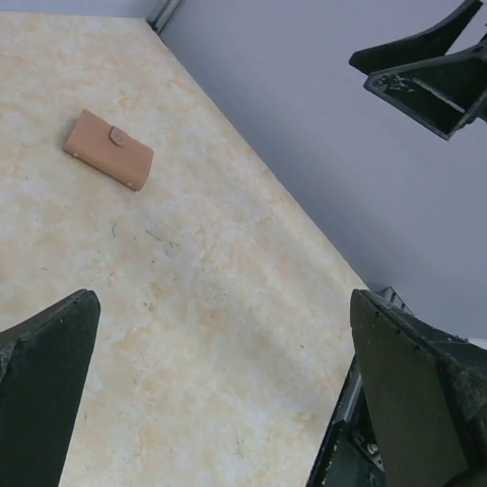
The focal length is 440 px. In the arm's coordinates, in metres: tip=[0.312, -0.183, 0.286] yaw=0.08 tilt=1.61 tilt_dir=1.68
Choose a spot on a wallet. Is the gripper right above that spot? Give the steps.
Wallet: at (99, 144)
Spot straight below the gripper: (10, 483)
Error right in the picture ≈ -0.018 m (as if seen from straight overhead; perspective puts the point's pixel right of the landing spot)
Error up in the picture ≈ 0.369 m
Picture right, in the arm's axes = (cos(yaw), sin(yaw)) = (cos(0.08), sin(0.08)) = (0.997, 0.080)
Picture up, in the arm's axes = (-sin(yaw), cos(yaw)) = (-0.080, 0.997)
Move = error right × picture right + error up × picture up = -0.018 × (0.997, 0.080) + 0.369 × (-0.080, 0.997) = (-0.047, 0.366) m
Target = tip + move = (0.312, -0.183) + (-0.047, 0.366) = (0.265, 0.183) m
Distance to move = √((-0.047)² + 0.366²) = 0.369 m
Lined up (within 0.02 m)? 0.369 ≥ 0.02, so no
